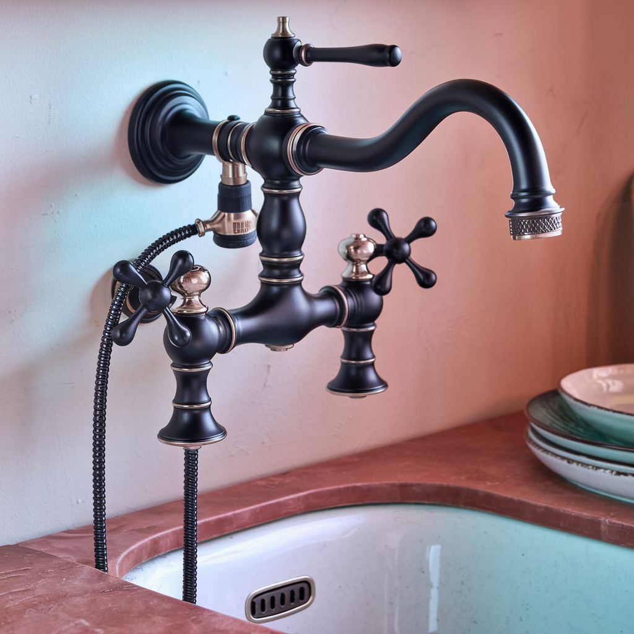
[request] What's the black wall-mounted faucet seen at (x=285, y=221)'s width?
[reply] 11 inches
[request] How long do you think the brass accent ring seen at (x=190, y=444) is?
[reply] 2 inches
